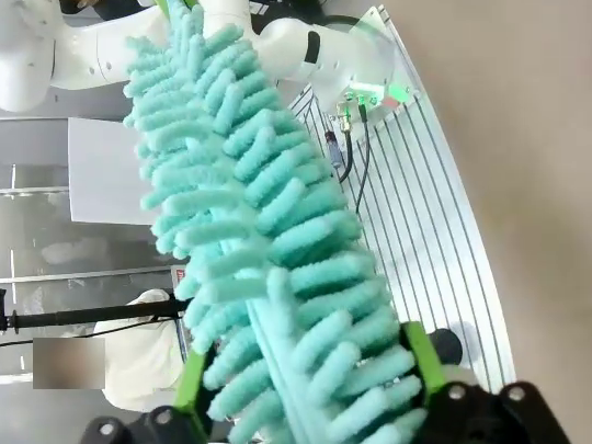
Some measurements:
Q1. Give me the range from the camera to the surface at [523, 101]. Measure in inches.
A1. Seen from the camera, the surface at [523, 101] lies at a depth of 15.1in.

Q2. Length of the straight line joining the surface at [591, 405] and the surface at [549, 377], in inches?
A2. As the crow flies, the surface at [591, 405] to the surface at [549, 377] is 2.5in.

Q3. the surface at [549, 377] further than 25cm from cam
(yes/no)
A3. Yes.

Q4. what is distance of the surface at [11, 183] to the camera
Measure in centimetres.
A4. The distance between the lens and the surface at [11, 183] is 235.2cm.

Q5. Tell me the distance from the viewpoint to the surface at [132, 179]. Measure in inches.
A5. The surface at [132, 179] sits 33.0in from the camera.

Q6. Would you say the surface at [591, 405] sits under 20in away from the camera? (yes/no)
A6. Yes.

